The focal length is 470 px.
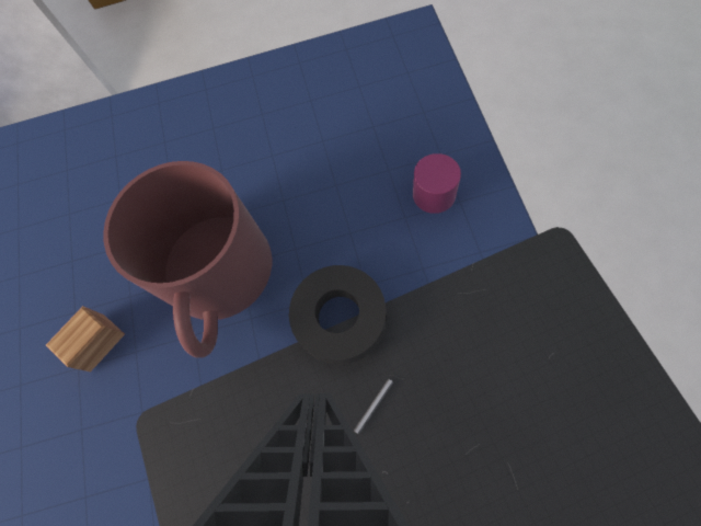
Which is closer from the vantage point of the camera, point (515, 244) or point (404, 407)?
point (404, 407)

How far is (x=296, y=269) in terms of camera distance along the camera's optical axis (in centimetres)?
37.3

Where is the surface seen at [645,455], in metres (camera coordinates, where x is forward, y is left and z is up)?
(0.305, -0.191, -0.124)

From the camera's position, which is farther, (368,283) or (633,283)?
(633,283)

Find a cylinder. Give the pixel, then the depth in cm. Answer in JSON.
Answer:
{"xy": [436, 183], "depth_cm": 35.0}

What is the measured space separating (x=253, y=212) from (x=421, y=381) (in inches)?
7.55

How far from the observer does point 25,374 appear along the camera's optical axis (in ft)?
1.193

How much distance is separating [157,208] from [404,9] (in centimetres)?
147.6

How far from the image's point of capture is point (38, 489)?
0.333 m

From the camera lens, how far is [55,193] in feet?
1.375

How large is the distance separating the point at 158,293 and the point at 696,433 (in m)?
0.358

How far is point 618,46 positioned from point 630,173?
1.436ft

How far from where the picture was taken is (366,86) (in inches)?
16.84

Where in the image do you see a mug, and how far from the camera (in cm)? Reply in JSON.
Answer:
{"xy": [183, 240], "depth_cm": 38.6}

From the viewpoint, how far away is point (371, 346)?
331mm

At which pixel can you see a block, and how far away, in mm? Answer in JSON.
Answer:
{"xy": [84, 340], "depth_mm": 337}

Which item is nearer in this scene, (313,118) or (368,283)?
(368,283)

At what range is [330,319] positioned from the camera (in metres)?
0.356

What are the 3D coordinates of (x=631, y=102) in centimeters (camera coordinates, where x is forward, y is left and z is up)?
(134.9, -80.3, 45.9)

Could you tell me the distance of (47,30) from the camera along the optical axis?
1.224 m
